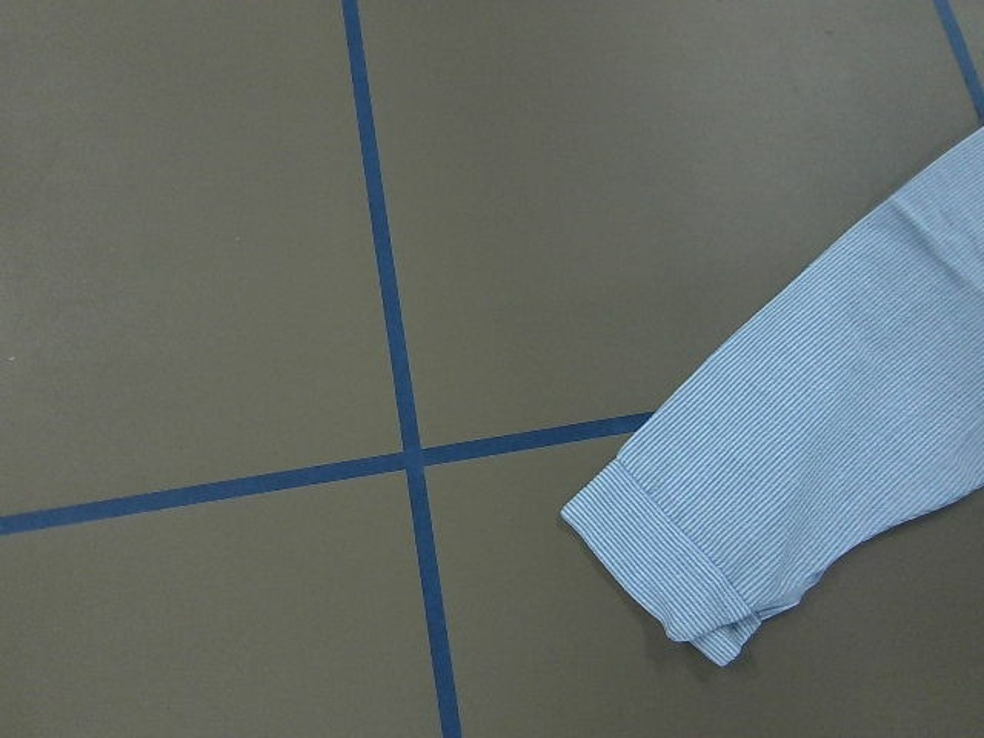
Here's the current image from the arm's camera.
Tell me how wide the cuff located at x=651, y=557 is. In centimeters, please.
Approximately 4.4 cm.
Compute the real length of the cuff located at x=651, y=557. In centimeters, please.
Approximately 11.5 cm.
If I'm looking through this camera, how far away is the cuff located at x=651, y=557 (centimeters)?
Approximately 38.8 cm.
